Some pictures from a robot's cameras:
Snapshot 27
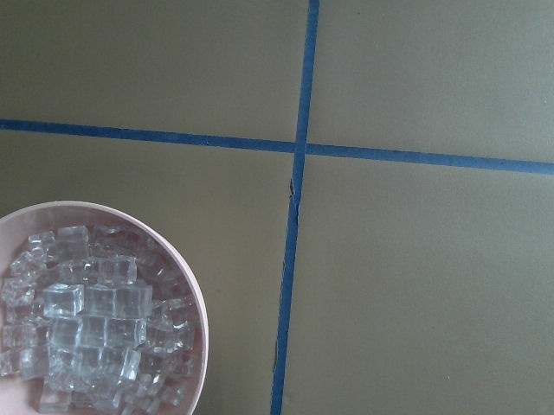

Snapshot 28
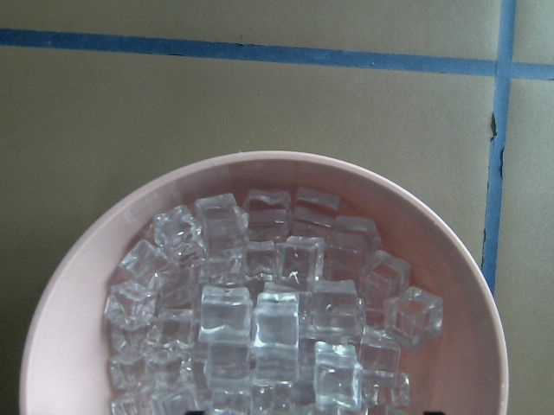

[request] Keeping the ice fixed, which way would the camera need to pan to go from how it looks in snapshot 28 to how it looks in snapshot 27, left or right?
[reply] right
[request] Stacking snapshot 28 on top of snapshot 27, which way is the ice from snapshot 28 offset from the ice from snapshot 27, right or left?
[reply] right
